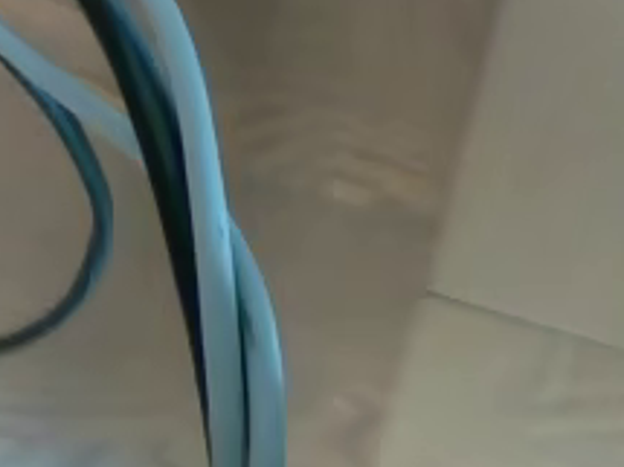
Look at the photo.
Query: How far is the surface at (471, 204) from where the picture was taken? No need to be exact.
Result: Its depth is about 96 cm.
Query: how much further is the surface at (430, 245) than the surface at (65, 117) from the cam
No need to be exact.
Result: Approximately 50 cm.
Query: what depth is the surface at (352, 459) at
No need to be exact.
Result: Depth: 92 cm.
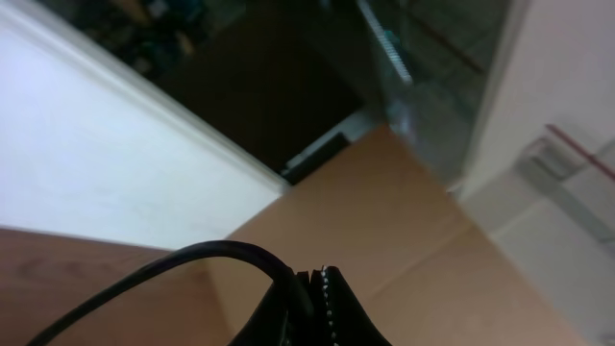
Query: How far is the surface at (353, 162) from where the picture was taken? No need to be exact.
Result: Its depth is about 100 cm.
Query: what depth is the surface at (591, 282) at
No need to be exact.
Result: Depth: 273 cm.
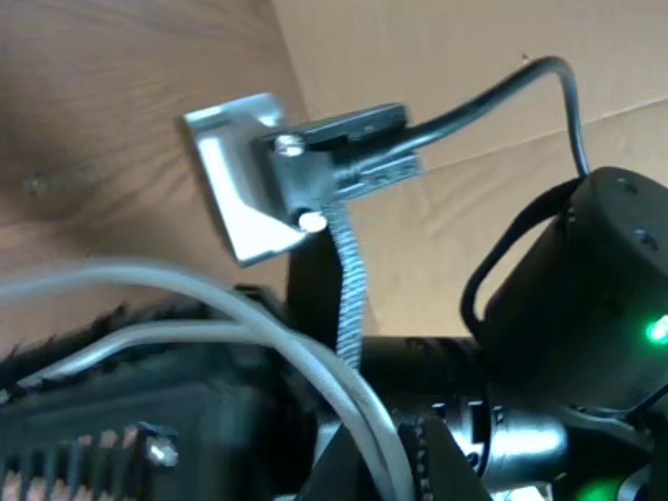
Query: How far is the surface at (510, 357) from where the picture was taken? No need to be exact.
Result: Its depth is about 17 cm.
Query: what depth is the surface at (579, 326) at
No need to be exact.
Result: Depth: 15 cm.
